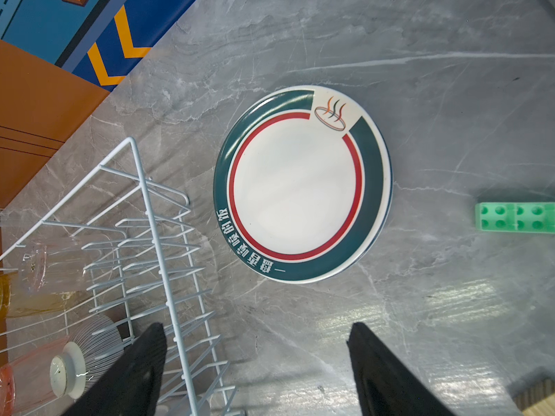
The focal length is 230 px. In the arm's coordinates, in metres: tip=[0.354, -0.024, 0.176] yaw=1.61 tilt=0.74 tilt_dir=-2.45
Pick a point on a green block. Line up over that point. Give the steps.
Green block: pixel (524, 215)
Going straight down, the gripper lands at: (327, 275)
Offset right in the image ~ 0.138 m
Offset up in the image ~ 0.047 m
Image right, in the arm's axes = (cos(yaw), sin(yaw)) = (cos(1.61), sin(1.61)) = (-0.039, 0.999)
Image up, in the arm's axes = (-sin(yaw), cos(yaw)) = (-0.999, -0.039)
Move = offset right * image right + offset up * image up = 0.138 * (-0.039, 0.999) + 0.047 * (-0.999, -0.039) = (-0.052, 0.136) m
New position = tip + move = (0.354, -0.024) + (-0.052, 0.136) = (0.302, 0.112) m
Length of the move = sqrt((-0.052)**2 + 0.136**2) = 0.146 m
Lined up to begin with (within 0.02 m)? 0.146 >= 0.02, so no
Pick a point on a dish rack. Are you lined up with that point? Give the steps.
Dish rack: pixel (145, 247)
Going straight down, the gripper lands at: (327, 275)
Offset right in the image ~ -0.299 m
Offset up in the image ~ 0.009 m
Image right, in the arm's axes = (cos(yaw), sin(yaw)) = (cos(1.61), sin(1.61)) = (-0.039, 0.999)
Image up, in the arm's axes = (-sin(yaw), cos(yaw)) = (-0.999, -0.039)
Move = offset right * image right + offset up * image up = -0.299 * (-0.039, 0.999) + 0.009 * (-0.999, -0.039) = (0.003, -0.299) m
New position = tip + move = (0.354, -0.024) + (0.003, -0.299) = (0.357, -0.323) m
Length of the move = sqrt(0.003**2 + (-0.299)**2) = 0.299 m
Lined up (within 0.02 m)? 0.299 >= 0.02, so no
